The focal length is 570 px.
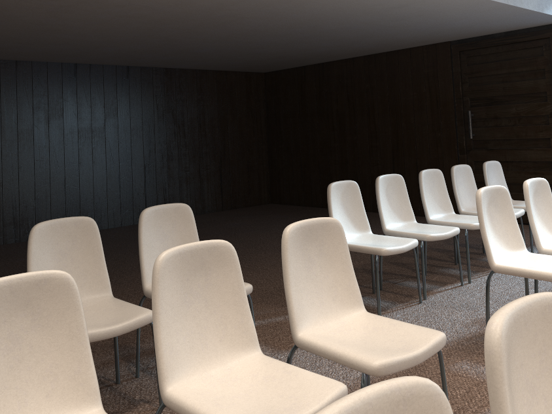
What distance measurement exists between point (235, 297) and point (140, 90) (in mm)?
7218

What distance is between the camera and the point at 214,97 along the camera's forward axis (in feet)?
32.2

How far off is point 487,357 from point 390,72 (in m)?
7.81

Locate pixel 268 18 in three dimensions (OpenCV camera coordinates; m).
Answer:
(-0.07, -1.89, 5.59)

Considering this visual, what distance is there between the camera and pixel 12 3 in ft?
14.6

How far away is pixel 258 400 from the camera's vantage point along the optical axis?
1.93 meters

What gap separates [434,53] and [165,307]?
22.8 feet

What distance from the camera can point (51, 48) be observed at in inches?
264

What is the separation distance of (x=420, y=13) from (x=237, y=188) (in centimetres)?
533

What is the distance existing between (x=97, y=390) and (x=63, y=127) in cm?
688

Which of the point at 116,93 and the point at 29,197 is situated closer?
the point at 29,197

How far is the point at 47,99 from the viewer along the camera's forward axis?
309 inches

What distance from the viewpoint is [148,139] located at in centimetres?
900

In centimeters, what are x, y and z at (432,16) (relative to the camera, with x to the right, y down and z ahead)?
(167, -201, 590)

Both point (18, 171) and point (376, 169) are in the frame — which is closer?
point (18, 171)

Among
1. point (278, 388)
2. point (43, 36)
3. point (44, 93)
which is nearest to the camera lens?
point (278, 388)

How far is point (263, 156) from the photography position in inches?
420

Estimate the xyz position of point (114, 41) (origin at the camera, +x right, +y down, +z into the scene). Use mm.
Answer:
(-1890, -1916, 6440)

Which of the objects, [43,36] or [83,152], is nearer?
[43,36]

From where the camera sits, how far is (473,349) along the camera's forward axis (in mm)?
3516

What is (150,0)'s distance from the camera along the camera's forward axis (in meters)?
4.60

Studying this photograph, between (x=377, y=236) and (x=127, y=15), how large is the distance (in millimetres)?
2991

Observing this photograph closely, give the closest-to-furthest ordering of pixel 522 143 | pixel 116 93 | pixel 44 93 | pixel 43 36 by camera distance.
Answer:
pixel 43 36 → pixel 522 143 → pixel 44 93 → pixel 116 93
